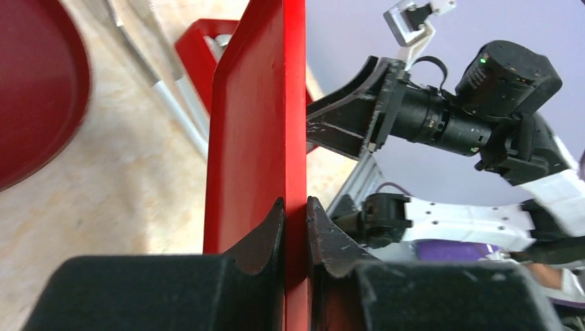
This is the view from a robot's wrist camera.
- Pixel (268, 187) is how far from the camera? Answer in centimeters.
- 15.2 centimeters
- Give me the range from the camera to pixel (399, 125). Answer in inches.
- 12.3 inches
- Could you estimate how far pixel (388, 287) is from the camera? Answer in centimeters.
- 3.4 centimeters
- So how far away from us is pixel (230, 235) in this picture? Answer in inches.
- 8.5 inches
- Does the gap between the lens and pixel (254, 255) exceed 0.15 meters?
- no
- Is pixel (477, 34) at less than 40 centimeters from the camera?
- no
